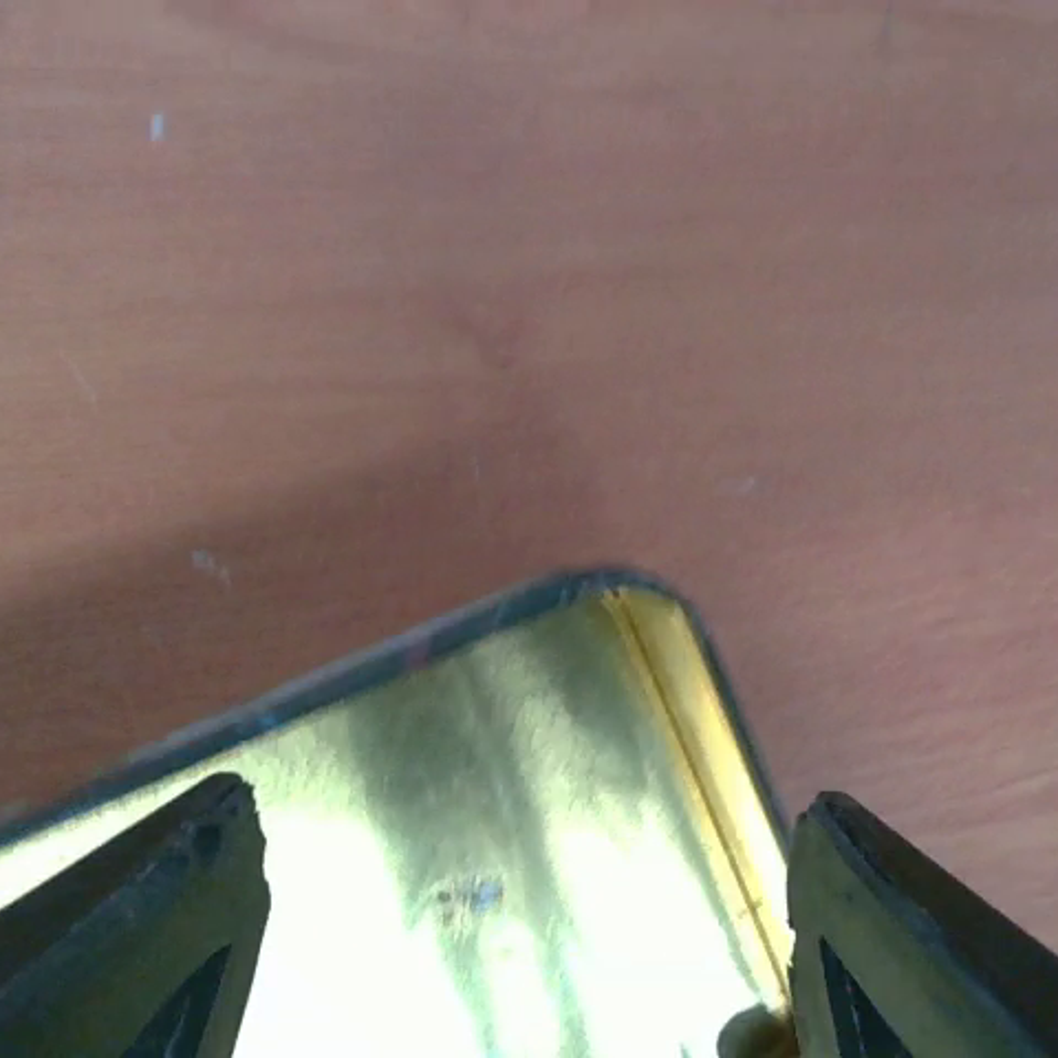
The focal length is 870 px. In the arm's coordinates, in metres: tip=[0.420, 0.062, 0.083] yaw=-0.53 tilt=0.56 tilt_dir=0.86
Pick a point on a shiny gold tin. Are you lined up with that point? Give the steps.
Shiny gold tin: pixel (521, 825)
Spot straight below the gripper: (497, 720)
Error right in the image ≈ 0.005 m
Error up in the image ≈ -0.020 m
Image right, in the arm's axes = (cos(yaw), sin(yaw)) = (cos(-0.53), sin(-0.53)) = (0.863, -0.506)
Image up, in the arm's axes = (-sin(yaw), cos(yaw)) = (0.506, 0.863)
Move = error right × image right + error up × image up = 0.005 × (0.863, -0.506) + (-0.020) × (0.506, 0.863) = (-0.006, -0.020) m
Goal = tip + move = (0.420, 0.062) + (-0.006, -0.020) = (0.414, 0.042) m
Distance to move = √((-0.006)² + (-0.020)²) = 0.021 m
Lined up (within 0.02 m)? 0.021 ≥ 0.02, so no
